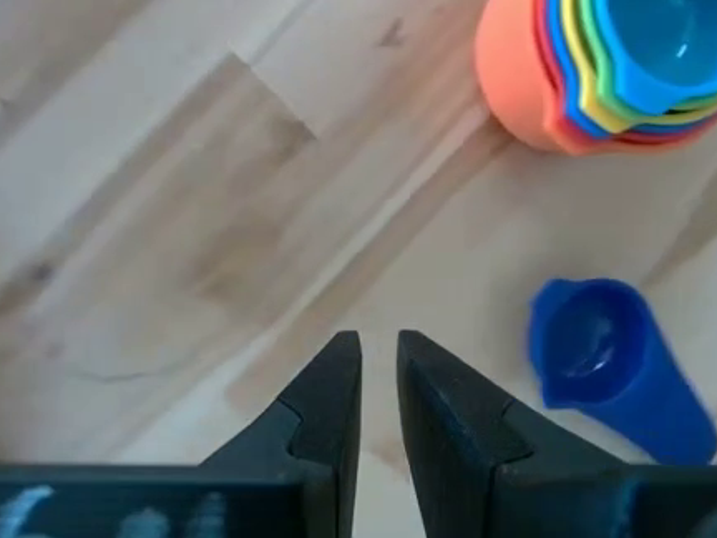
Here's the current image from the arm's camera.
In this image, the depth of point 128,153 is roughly 19.3 cm.
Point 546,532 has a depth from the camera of 4.8 cm.
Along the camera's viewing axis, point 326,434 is 6.5 cm out.
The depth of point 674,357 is 25.5 cm.
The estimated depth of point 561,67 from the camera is 16.4 cm.
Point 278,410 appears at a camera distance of 7.1 cm.
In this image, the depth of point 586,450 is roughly 6.3 cm.
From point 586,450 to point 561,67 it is 13.4 cm.
